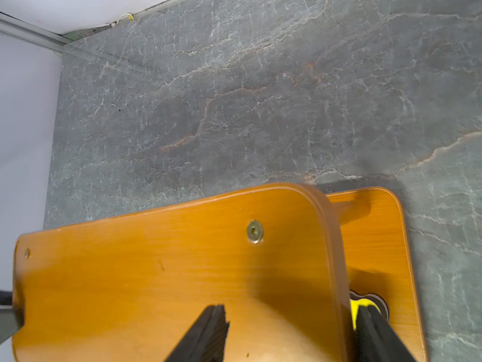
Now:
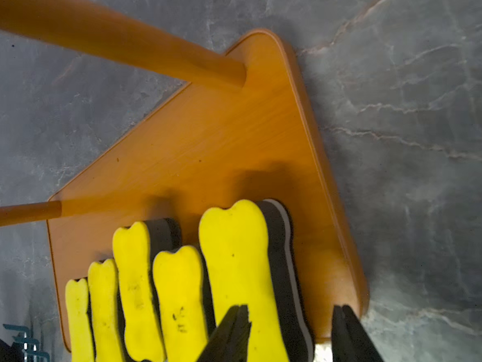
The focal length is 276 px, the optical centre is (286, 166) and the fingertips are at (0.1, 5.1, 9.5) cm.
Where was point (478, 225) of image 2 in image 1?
[478, 289]
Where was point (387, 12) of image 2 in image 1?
[430, 167]
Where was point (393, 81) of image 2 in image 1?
[432, 205]
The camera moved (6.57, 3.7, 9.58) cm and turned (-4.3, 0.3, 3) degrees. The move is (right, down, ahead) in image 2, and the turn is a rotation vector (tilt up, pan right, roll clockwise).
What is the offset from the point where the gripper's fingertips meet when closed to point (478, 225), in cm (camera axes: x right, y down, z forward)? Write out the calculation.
Same point in image 1: (478, 289)
Lens distortion: small, but non-square pixels can throw off triangulation
Depth by eye: about 9.7 cm
Right of the camera: about 6.7 cm
Down from the camera: about 1.9 cm
From the fingertips = (right, down, depth) - fingertips = (6.7, 1.9, 9.7) - (0.1, 5.1, 9.5) = (6.6, -3.2, 0.2) cm
Between the fingers? no
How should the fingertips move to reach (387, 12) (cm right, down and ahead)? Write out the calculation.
Same point in image 1: (430, 167)
Lens distortion: small, but non-square pixels can throw off triangulation
Depth by eye: about 11.2 cm
Right of the camera: about 4.1 cm
Down from the camera: about -5.8 cm
From the fingertips = (right, down, depth) - fingertips = (4.1, -5.8, 11.2) - (0.1, 5.1, 9.5) = (4.0, -10.9, 1.7) cm
Between the fingers? no
